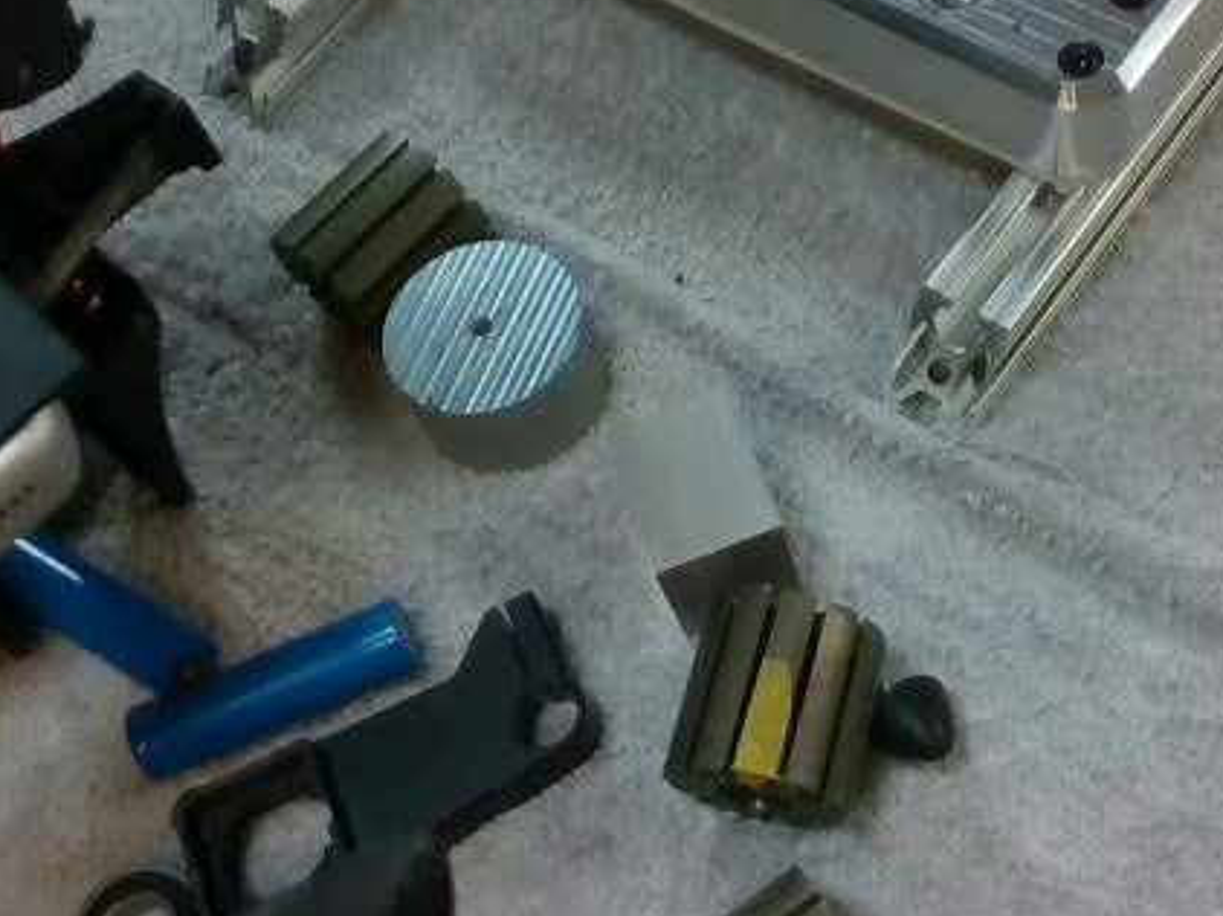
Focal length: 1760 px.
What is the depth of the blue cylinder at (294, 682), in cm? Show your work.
True span ≈ 6.6 cm
Opposite edges: (135, 750), (410, 633)
Span in pixels = √((410 - 135)² + (750 - 633)²) = 299 px
Distance from the camera = focal length × true span / span in pixels = 1760 × 6.6 / 299 = 38.8 cm
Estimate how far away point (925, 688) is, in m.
0.382
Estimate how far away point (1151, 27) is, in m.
0.401
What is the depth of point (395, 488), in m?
0.438
